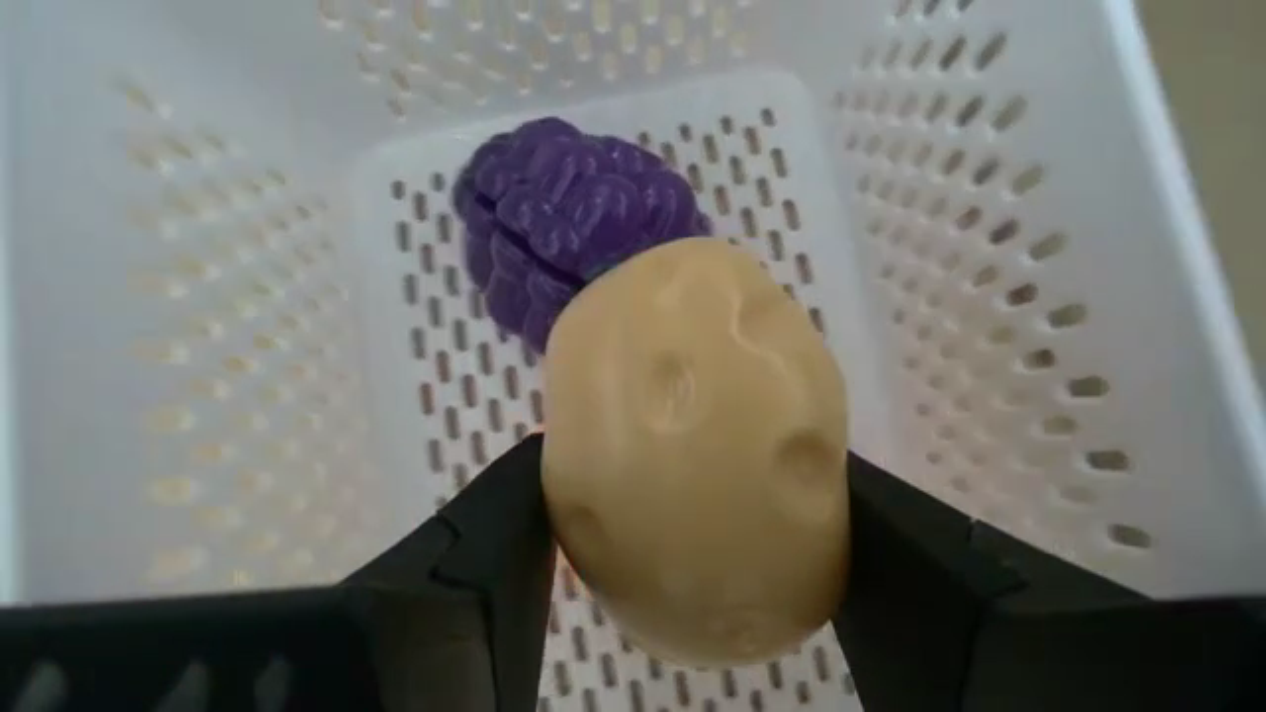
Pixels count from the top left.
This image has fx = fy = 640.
> How long is the tan-brown oval toy potato in actual size?
[A] 3.4 cm [B] 5.8 cm [C] 10.1 cm [D] 17.4 cm
[B] 5.8 cm
> Any idea how wide the tan-brown oval toy potato is?
[A] 7.5 cm [B] 14.2 cm [C] 3.9 cm
[C] 3.9 cm
> Which has the lower depth value, the tan-brown oval toy potato or the dark purple lumpy toy?
[A] the dark purple lumpy toy [B] the tan-brown oval toy potato
[B] the tan-brown oval toy potato
